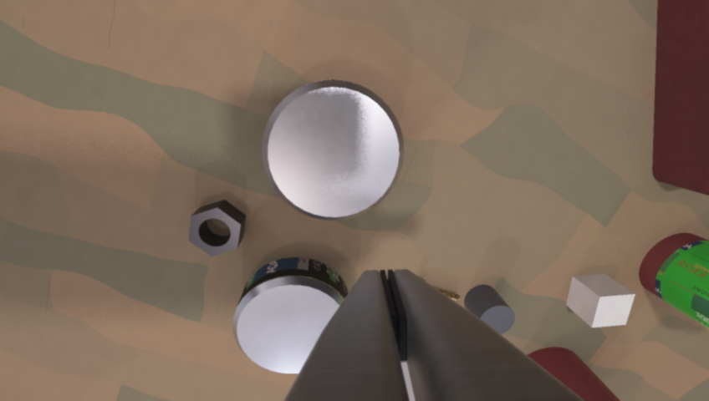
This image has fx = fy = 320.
Q: Tell me whether the can at column 286, row 312 is above or below the gripper axis in the wrist view, and how far. I need it in mm.
A: down: 57 mm
Q: Tell me whether the can at column 333, row 149 is above or below the gripper axis in the wrist view, and how far. I need it in mm.
A: up: 53 mm
Q: Tell me whether the block at column 599, row 300 is above or below the gripper axis in the wrist view, and how far. I need it in mm.
A: down: 62 mm
Q: Tell me whether the surface at column 199, row 202 is above or below the gripper axis in the wrist view, and how far. I need it in mm.
A: up: 16 mm
Q: Tell me whether the surface at column 426, row 125 is above or below the gripper axis in the wrist view, and how far. I need it in mm.
A: up: 70 mm
